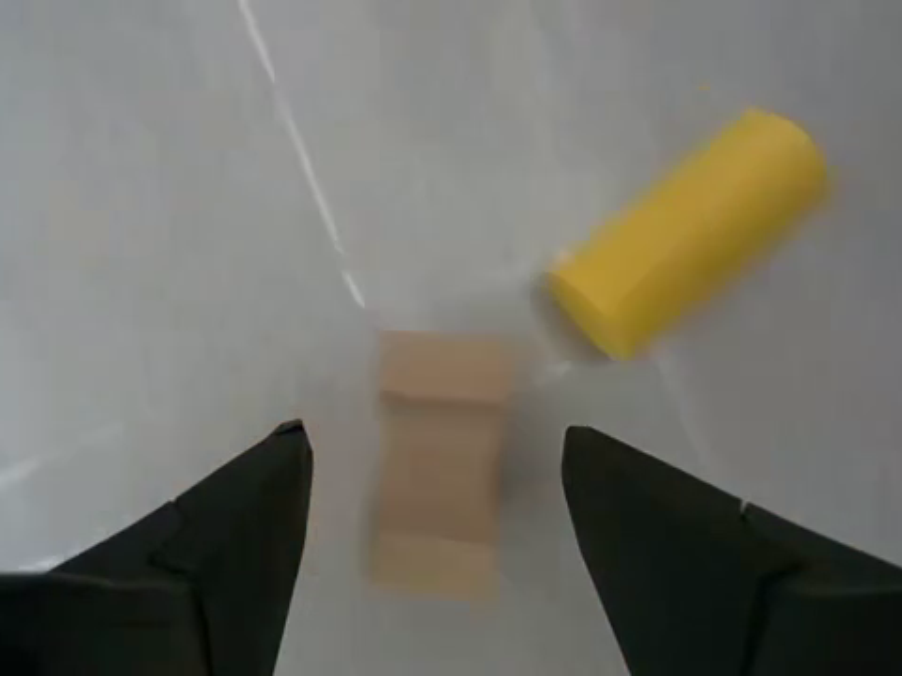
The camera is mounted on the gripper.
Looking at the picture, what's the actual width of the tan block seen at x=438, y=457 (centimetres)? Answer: Roughly 2.9 centimetres
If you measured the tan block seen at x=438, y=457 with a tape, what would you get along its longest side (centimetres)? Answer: Roughly 6.2 centimetres
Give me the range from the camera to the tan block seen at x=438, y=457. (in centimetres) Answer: Roughly 14.6 centimetres
